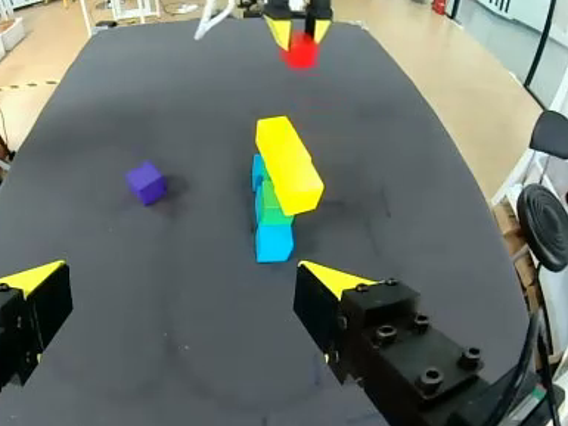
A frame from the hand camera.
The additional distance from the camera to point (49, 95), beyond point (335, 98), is 0.993 m.
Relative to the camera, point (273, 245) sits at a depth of 0.288 m.
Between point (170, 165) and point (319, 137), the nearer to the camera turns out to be point (170, 165).
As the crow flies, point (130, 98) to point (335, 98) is 0.330 m.
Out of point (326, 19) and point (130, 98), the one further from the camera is point (130, 98).
